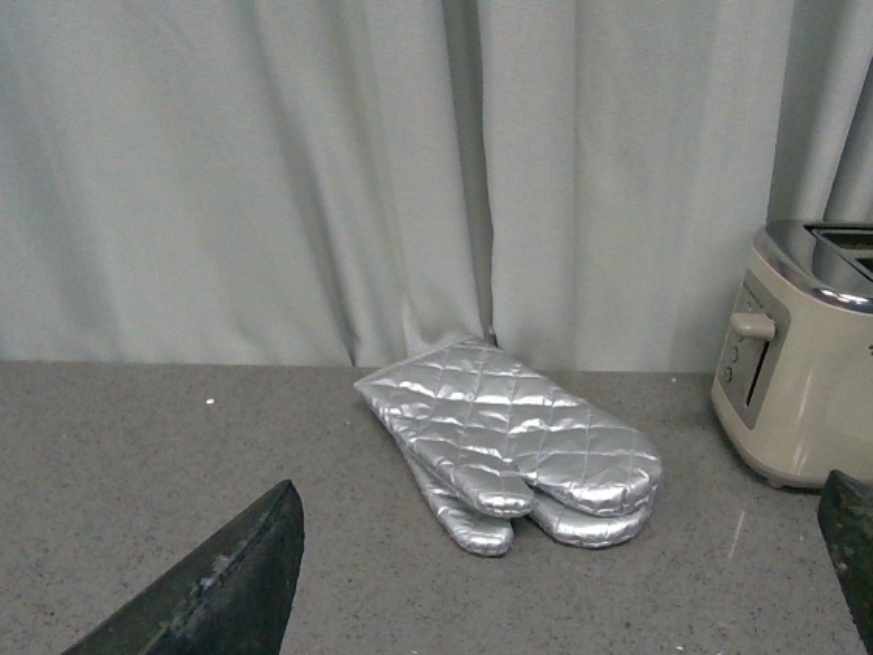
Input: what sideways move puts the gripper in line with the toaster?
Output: Approximately 25.1 centimetres right.
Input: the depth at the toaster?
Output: 44.4 centimetres from the camera.
